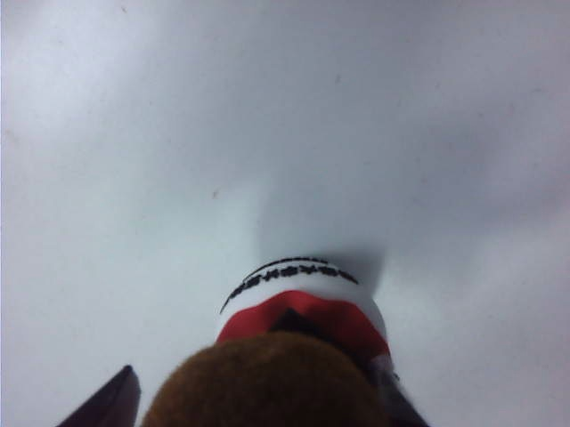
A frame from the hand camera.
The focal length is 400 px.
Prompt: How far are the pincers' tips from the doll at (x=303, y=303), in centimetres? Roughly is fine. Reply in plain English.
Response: It's 3cm.

